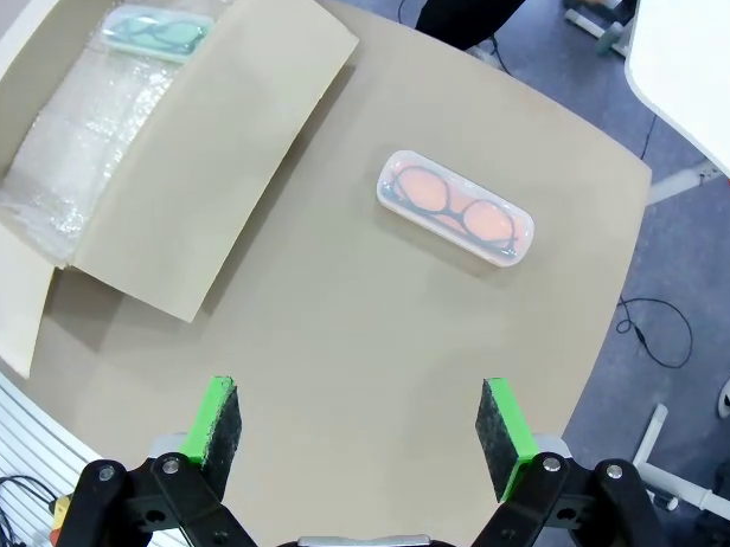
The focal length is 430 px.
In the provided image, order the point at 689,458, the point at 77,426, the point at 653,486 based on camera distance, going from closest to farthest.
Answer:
the point at 77,426 < the point at 653,486 < the point at 689,458

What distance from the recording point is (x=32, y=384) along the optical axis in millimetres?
388

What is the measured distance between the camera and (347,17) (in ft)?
1.47

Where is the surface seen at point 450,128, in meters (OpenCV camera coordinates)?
(0.092, -0.156, 0.437)

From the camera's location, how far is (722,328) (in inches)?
51.64

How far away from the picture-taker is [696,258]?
1342 mm

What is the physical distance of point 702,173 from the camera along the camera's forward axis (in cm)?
63.0

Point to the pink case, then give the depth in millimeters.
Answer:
(456, 207), 422 millimeters

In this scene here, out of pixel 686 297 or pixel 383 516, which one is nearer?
pixel 383 516

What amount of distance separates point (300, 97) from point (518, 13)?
1471 millimetres

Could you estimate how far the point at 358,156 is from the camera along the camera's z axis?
0.43 metres

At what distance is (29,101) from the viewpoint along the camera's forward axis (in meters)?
0.39

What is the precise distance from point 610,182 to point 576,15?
4.711ft

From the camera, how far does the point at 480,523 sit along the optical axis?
39.3cm

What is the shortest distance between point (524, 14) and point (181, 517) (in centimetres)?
182.8

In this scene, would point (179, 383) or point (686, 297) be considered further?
point (686, 297)

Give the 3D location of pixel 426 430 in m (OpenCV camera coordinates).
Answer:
(0.060, 0.155, 0.402)

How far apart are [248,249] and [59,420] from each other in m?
0.31
